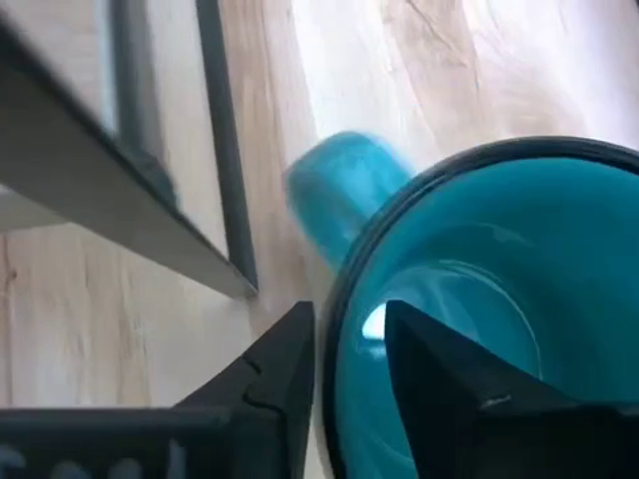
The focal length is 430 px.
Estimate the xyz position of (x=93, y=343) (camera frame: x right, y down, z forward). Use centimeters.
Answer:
(-9.3, 4.3, 17.5)

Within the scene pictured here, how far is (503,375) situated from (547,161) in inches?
2.51

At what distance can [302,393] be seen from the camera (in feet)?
0.243

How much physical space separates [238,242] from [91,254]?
0.064 meters

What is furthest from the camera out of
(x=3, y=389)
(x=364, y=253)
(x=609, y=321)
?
(x=3, y=389)

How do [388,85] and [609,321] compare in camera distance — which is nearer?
[609,321]

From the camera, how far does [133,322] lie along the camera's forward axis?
17.8cm

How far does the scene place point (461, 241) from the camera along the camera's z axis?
0.162 metres

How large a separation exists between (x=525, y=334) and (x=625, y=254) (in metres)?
0.060

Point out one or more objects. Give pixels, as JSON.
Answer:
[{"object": "handle", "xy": [338, 186]}]

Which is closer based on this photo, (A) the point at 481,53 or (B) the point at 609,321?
(B) the point at 609,321

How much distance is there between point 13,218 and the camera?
1.76 inches

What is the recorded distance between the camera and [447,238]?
0.527 ft

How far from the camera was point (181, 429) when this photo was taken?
0.034 metres

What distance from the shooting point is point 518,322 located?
0.579 feet

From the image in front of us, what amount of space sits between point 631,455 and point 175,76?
8.45 inches

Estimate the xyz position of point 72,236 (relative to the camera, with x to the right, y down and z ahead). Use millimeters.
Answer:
(-108, -1, 184)

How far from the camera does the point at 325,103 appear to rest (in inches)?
8.13
